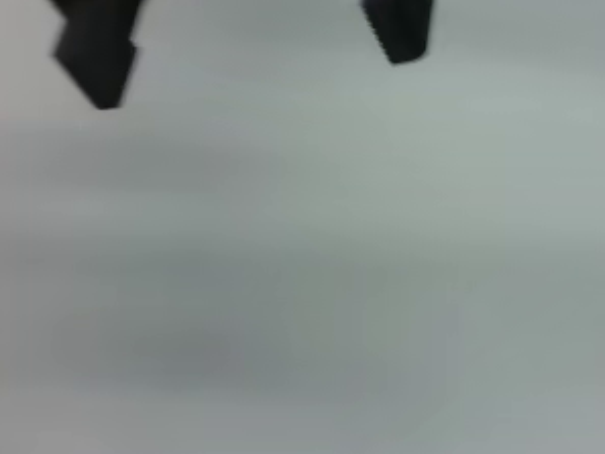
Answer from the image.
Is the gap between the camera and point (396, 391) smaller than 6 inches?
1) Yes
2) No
2
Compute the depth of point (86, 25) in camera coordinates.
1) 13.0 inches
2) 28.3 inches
1
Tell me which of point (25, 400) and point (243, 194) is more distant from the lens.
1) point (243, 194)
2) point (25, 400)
1
